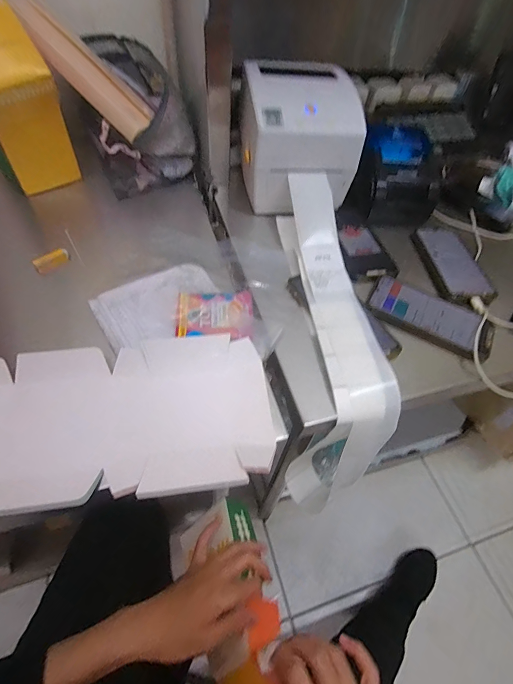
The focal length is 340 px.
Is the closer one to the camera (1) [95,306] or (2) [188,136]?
(1) [95,306]

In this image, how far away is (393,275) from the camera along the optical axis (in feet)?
1.76

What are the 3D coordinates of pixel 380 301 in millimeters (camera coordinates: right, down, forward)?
(176, -58, 489)

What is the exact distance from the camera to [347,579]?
101.4cm

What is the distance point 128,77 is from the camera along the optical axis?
0.69 m

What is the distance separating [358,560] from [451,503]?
14.24 inches

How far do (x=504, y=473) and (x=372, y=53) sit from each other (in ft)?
4.22

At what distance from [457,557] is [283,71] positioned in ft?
4.38

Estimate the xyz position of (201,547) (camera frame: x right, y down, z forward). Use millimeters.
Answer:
(-63, 234, 391)

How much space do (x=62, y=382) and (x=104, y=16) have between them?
0.71 meters

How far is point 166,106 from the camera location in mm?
587

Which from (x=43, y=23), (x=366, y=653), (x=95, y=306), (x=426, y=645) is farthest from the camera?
(x=426, y=645)

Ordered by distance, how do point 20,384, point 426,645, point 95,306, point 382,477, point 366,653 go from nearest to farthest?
point 366,653, point 20,384, point 95,306, point 426,645, point 382,477

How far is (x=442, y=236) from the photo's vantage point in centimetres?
59.6

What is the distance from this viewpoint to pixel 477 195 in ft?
2.39

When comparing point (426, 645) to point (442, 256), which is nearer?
point (442, 256)

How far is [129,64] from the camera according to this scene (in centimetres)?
68.3

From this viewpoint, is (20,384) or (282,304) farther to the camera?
(282,304)

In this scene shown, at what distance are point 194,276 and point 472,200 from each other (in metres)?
0.62

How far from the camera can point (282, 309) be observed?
481 mm

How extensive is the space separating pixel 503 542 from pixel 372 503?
0.44 m

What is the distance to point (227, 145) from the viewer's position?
0.61 meters

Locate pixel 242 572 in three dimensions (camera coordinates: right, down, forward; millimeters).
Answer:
(-14, 240, 357)
